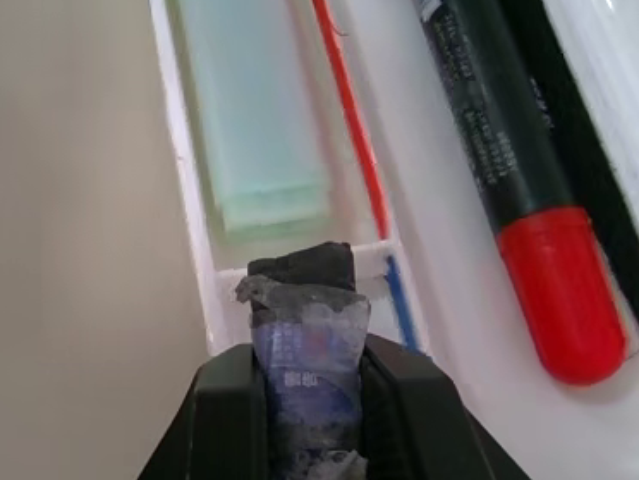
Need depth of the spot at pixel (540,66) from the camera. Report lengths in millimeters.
166 millimeters
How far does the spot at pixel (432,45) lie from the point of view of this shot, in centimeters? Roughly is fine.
17 centimeters
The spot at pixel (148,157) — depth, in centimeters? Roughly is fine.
17 centimeters
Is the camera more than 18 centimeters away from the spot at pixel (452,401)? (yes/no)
No
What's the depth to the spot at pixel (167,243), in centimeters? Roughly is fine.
16 centimeters
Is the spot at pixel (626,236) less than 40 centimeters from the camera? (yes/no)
Yes
